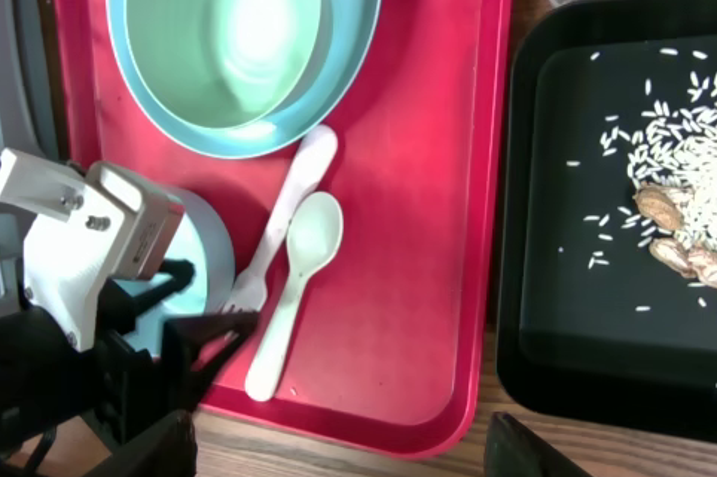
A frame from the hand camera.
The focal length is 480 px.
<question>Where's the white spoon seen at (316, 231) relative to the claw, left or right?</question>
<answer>left</answer>
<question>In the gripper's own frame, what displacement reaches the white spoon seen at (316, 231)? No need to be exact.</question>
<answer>left 2 centimeters, down 4 centimeters, forward 20 centimeters</answer>
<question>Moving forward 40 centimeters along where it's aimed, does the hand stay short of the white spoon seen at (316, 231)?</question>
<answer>nope</answer>
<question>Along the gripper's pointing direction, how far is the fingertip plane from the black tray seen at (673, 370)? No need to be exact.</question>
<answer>13 centimeters</answer>
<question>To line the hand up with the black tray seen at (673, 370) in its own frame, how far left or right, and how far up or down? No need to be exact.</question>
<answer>right 17 centimeters, down 8 centimeters</answer>
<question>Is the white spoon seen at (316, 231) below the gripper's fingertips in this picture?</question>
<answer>nope</answer>
